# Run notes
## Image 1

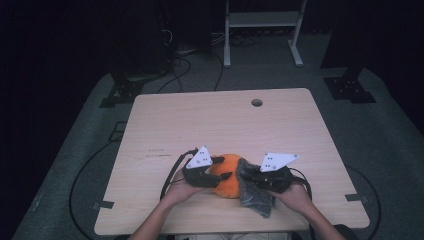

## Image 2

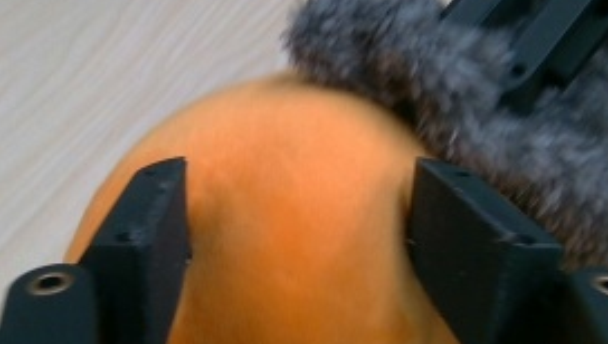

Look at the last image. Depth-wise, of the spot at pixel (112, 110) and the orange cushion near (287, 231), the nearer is the orange cushion near (287, 231).
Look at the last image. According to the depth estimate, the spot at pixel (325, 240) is nine centimetres from the camera.
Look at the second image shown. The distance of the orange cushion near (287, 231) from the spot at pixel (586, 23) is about nine centimetres.
